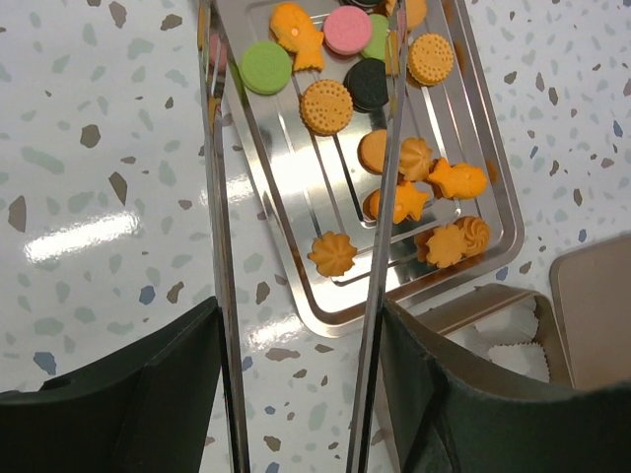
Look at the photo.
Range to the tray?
35.0 cm.
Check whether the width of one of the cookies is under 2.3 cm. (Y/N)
N.
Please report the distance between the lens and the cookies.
34.4 cm.
